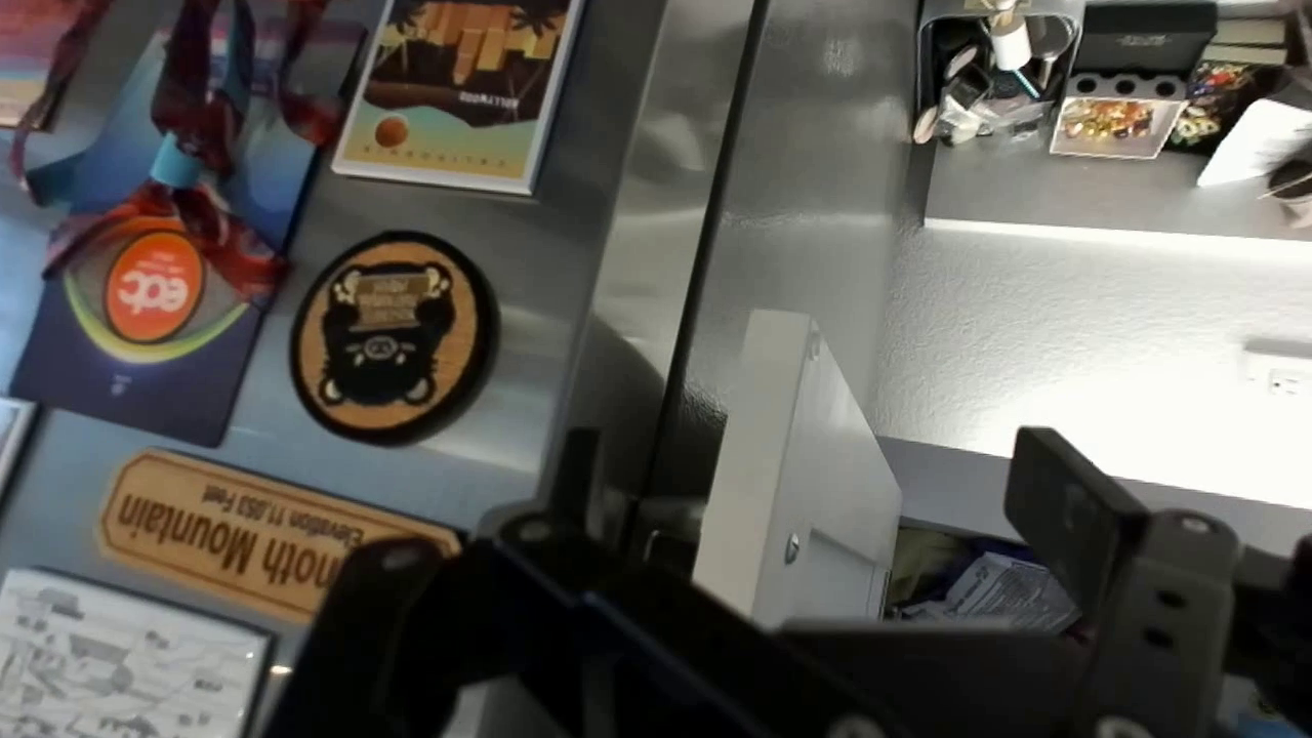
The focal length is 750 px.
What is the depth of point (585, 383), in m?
0.203
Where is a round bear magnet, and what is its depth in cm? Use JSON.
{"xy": [396, 338], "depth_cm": 20.4}
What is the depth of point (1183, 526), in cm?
11.5
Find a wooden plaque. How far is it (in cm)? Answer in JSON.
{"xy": [235, 522], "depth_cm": 20.0}
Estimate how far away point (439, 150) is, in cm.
21.7
